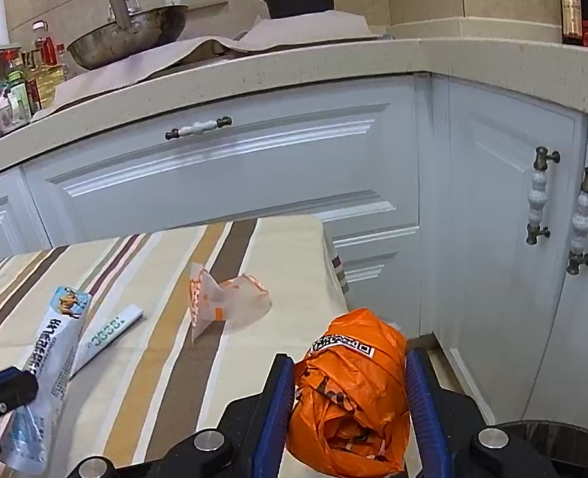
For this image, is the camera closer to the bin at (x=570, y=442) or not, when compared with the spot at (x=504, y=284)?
yes
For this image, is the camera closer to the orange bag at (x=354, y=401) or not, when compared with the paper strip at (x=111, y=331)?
yes
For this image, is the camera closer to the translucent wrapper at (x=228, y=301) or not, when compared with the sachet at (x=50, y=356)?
no
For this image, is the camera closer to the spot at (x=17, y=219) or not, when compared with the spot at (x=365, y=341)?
no
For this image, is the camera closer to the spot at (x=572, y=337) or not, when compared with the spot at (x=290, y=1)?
yes
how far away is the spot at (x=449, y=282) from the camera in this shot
about 763 mm
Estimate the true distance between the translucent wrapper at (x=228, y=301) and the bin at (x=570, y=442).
about 367 mm
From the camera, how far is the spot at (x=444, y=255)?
about 771 mm
